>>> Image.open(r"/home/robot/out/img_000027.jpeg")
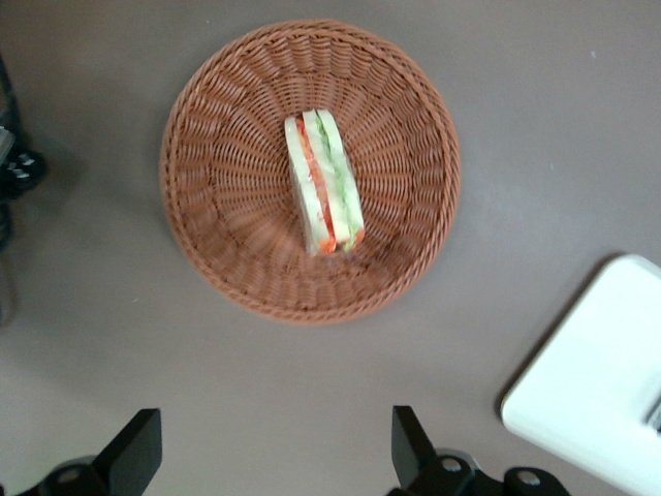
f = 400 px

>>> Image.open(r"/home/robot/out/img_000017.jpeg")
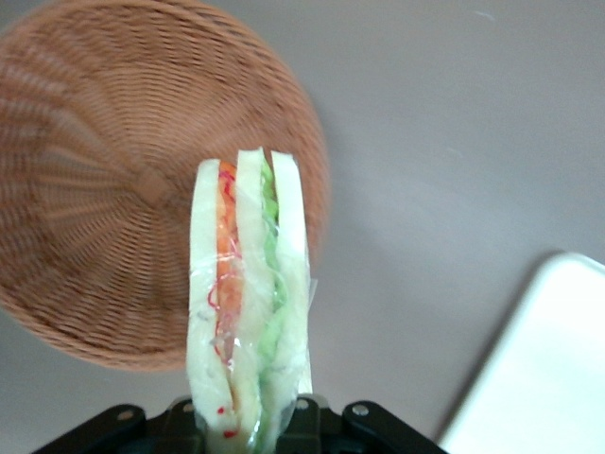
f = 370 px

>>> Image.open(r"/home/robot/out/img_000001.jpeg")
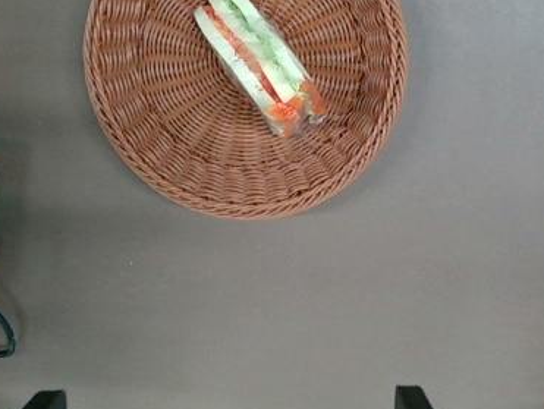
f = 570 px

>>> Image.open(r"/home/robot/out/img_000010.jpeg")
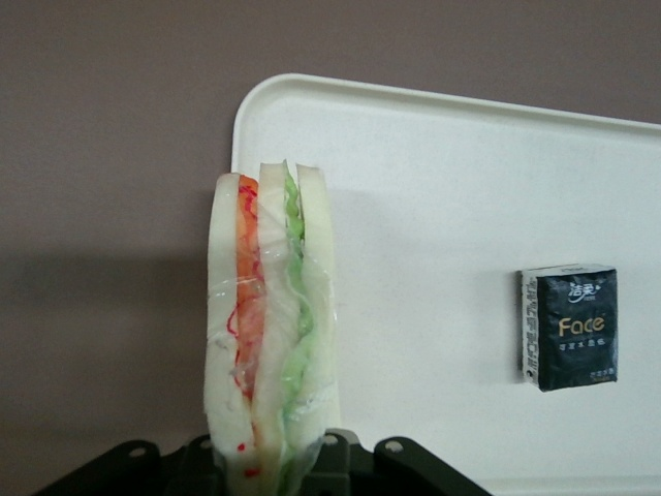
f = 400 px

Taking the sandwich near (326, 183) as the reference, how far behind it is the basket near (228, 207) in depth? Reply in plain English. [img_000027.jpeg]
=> The difference in camera distance, the basket near (228, 207) minus the sandwich near (326, 183), is 89 mm.
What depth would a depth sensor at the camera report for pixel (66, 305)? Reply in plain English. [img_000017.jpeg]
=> The depth of pixel (66, 305) is 313 mm.
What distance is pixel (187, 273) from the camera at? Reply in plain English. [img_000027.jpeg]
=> The range from the camera to pixel (187, 273) is 464 mm.
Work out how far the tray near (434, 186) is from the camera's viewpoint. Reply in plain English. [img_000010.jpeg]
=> The image puts the tray near (434, 186) at a depth of 253 mm.
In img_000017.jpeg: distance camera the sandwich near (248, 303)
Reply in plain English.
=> The z-distance from the camera to the sandwich near (248, 303) is 132 mm.
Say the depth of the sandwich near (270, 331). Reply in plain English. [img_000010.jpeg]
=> The camera sees the sandwich near (270, 331) at a depth of 132 mm.
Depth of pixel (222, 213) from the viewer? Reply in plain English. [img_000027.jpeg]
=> By my estimate, pixel (222, 213) is 439 mm from the camera.
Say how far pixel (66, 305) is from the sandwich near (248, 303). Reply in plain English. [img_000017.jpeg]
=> The sandwich near (248, 303) lies at a distance from pixel (66, 305) of about 261 mm.
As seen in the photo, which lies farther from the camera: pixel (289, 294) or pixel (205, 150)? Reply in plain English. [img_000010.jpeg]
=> Looking at pixel (289, 294) and pixel (205, 150), the one further back is pixel (205, 150).
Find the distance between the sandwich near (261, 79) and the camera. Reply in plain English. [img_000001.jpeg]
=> The sandwich near (261, 79) is at a depth of 457 mm.
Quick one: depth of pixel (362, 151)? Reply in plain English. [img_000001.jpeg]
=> Relative to the camera, pixel (362, 151) sits at a depth of 528 mm.
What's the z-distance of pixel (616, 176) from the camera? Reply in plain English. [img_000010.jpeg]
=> Along the camera's viewing axis, pixel (616, 176) is 275 mm out.
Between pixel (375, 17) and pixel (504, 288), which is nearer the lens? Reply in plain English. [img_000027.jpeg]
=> Looking at pixel (504, 288) and pixel (375, 17), the camera sits closer to pixel (375, 17).
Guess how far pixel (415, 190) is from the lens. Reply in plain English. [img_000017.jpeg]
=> Pixel (415, 190) appears at a camera distance of 338 mm.
